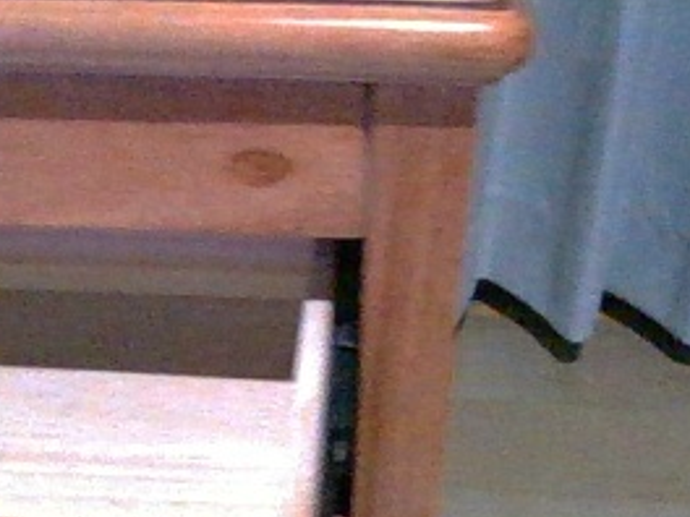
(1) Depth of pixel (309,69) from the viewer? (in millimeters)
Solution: Somewhere near 331 millimeters.
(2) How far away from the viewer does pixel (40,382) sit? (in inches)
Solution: It's 19.6 inches away.
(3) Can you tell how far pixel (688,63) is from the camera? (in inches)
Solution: Approximately 37.6 inches.
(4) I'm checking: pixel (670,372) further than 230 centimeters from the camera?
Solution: No
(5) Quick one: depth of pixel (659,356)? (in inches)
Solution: 42.7 inches, roughly.
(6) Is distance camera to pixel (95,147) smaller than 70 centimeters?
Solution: Yes
